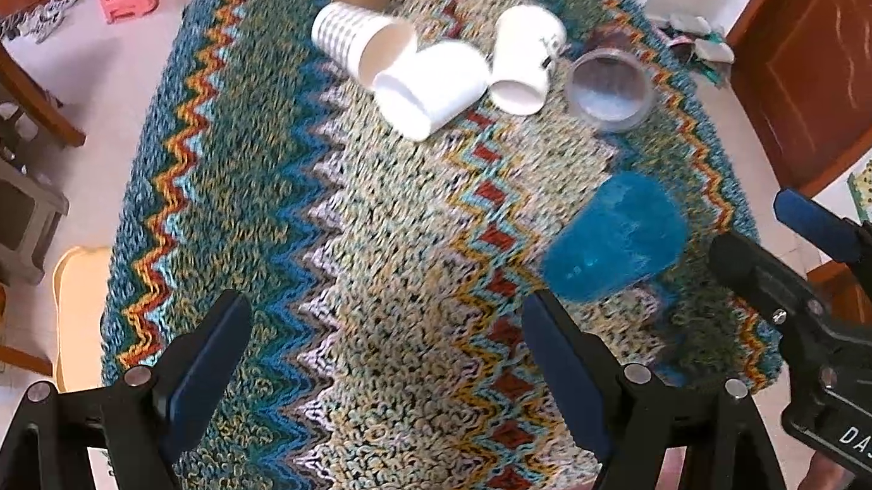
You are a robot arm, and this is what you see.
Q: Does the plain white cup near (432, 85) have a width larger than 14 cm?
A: Nope
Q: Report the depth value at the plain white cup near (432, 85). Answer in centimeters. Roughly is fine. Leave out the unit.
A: 30
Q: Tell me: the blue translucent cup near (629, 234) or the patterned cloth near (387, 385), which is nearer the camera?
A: blue translucent cup
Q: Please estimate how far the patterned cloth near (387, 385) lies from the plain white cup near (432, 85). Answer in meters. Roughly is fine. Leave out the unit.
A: 0.22
